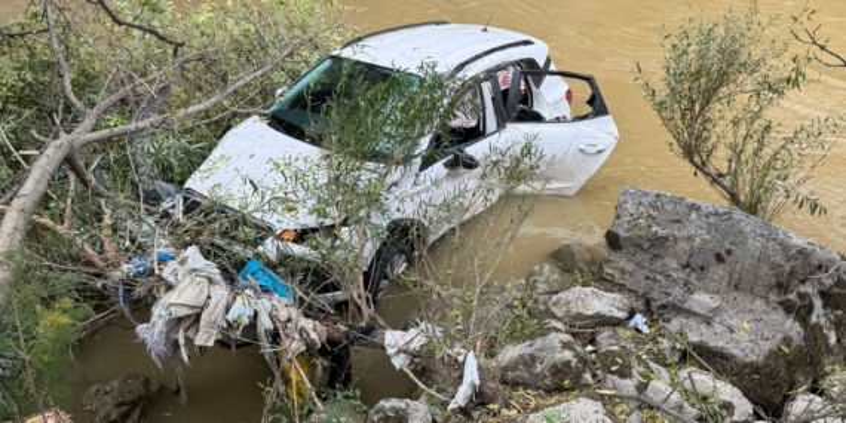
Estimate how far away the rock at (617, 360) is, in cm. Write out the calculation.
Edges: (596, 357), (633, 357)
Physical size ~ 21.8 cm
Size in the image = 633 - 596 = 37 px
Focal length ~ 700 px
Depth = focal length * physical size / size in the image = 700 * 21.8 / 37 = 412.4 cm
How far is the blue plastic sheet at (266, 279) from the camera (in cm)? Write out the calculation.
Edges: (244, 265), (292, 301)
Physical size ~ 37.2 cm
Size in the image = sqrt((292 - 244)**2 + (301 - 265)**2) = 60 px
Depth = focal length * physical size / size in the image = 700 * 37.2 / 60 = 434.0 cm
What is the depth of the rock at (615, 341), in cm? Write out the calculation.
Edges: (594, 343), (634, 344)
Physical size ~ 25.3 cm
Size in the image = sqrt((634 - 594)**2 + (344 - 343)**2) = 40 px
Depth = focal length * physical size / size in the image = 700 * 25.3 / 40 = 442.8 cm
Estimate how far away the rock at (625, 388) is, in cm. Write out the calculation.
Edges: (601, 384), (640, 384)
Physical size ~ 22.3 cm
Size in the image = 640 - 601 = 39 px
Depth = focal length * physical size / size in the image = 700 * 22.3 / 39 = 400.3 cm
